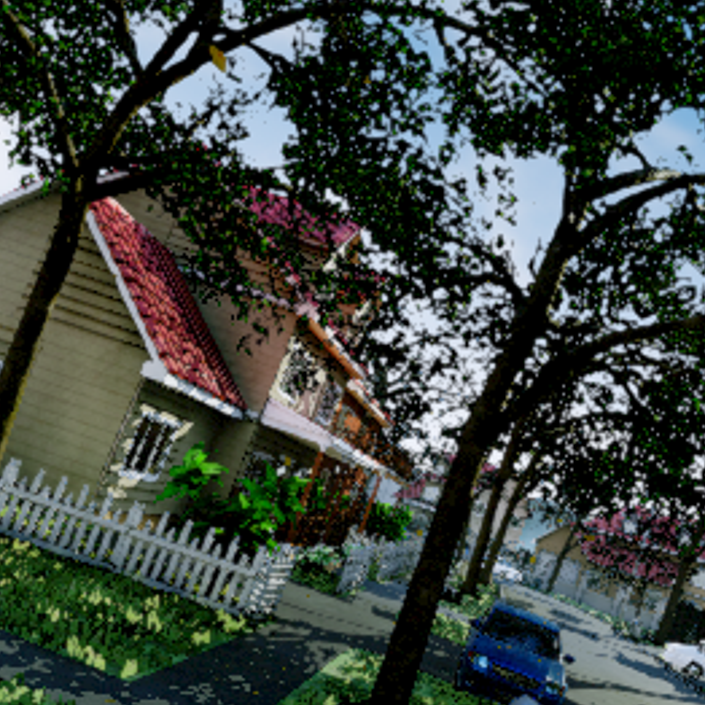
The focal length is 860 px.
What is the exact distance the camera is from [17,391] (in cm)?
1542

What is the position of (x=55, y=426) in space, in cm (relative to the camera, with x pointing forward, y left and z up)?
(1805, 562, -151)

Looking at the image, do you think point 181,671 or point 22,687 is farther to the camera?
point 181,671

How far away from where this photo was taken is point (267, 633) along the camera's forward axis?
1310 centimetres

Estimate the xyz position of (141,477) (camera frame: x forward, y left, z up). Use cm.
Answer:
(1924, 430, -272)

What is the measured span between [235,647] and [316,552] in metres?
11.6

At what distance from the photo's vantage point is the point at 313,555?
22.1 meters

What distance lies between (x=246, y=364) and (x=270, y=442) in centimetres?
252

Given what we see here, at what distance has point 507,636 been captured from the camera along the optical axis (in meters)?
14.4

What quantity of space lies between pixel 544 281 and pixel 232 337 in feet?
45.8

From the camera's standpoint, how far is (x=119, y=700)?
815 centimetres

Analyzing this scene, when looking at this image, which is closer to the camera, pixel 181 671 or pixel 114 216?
pixel 181 671

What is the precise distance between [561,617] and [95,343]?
100 ft

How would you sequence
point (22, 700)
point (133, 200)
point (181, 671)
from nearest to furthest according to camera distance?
point (22, 700), point (181, 671), point (133, 200)

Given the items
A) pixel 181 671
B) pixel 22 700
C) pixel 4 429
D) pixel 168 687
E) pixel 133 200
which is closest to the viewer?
pixel 22 700

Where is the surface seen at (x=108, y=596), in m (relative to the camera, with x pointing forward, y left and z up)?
(11.84, 3.06, -3.22)

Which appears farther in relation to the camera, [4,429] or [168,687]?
[4,429]

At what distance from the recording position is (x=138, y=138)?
743 inches

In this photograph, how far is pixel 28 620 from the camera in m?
9.24

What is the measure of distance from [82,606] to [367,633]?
6733 mm

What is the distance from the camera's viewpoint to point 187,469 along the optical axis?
14.3m

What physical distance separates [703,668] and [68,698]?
28903mm

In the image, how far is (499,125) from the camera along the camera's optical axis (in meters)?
13.4
